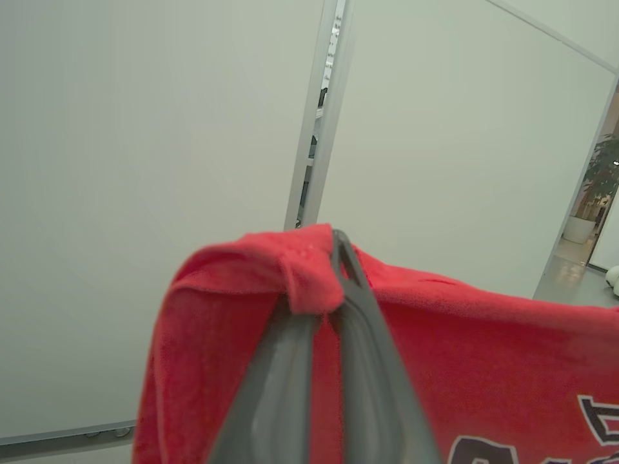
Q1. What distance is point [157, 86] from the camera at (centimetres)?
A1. 58.3 cm

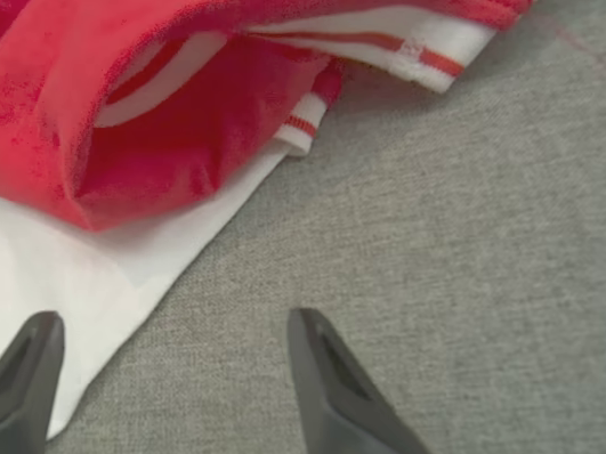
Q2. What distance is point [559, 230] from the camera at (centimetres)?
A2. 13.8 cm

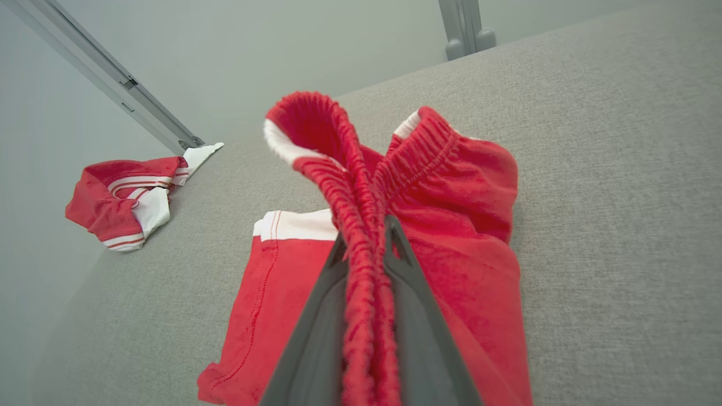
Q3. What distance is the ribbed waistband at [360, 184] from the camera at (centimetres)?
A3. 9.8 cm

